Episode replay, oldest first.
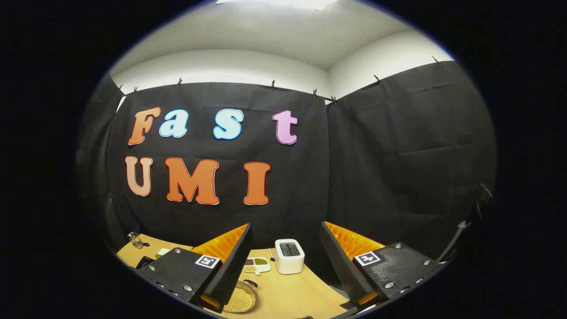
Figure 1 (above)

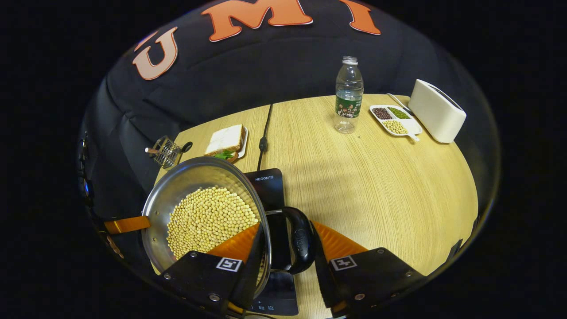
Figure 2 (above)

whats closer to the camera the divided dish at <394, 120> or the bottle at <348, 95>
the bottle
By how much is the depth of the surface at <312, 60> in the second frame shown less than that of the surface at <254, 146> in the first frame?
48.7 cm
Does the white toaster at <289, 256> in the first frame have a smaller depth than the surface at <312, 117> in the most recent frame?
no
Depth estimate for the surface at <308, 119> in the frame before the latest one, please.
approximately 106.1 cm
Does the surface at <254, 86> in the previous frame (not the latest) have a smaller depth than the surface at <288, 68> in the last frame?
no
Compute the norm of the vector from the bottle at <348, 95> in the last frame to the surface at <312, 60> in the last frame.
approximately 29.8 cm
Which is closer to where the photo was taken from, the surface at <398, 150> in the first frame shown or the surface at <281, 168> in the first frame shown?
the surface at <398, 150> in the first frame shown
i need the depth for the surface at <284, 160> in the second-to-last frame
approximately 95.8 cm
